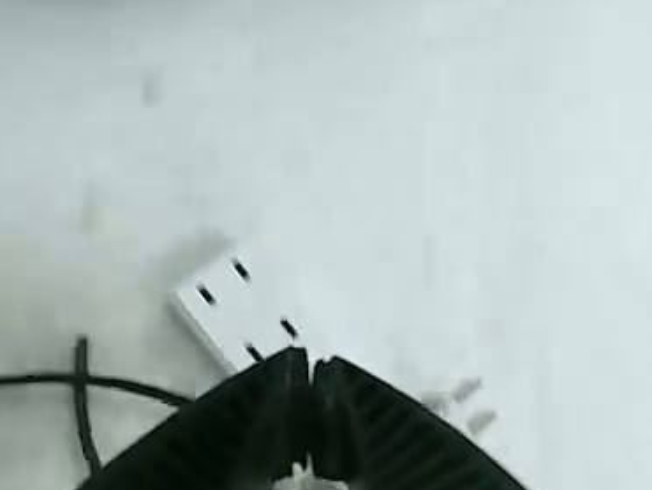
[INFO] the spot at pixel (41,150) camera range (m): 0.25
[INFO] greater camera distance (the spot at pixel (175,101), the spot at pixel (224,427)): spot at pixel (175,101)
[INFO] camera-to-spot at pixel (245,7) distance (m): 0.27
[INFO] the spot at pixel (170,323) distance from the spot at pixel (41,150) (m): 0.07
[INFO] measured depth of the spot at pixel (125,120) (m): 0.25
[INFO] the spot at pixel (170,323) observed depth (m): 0.23
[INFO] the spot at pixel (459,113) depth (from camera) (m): 0.26
